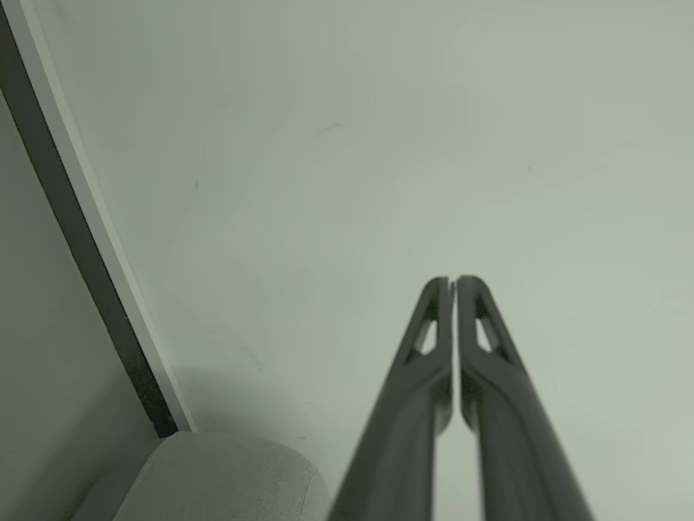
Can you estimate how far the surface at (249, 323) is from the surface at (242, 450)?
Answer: 18.2 cm
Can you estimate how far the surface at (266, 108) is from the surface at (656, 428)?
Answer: 80.7 cm
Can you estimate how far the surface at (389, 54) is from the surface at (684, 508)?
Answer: 103.2 cm
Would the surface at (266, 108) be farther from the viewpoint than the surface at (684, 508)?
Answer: no
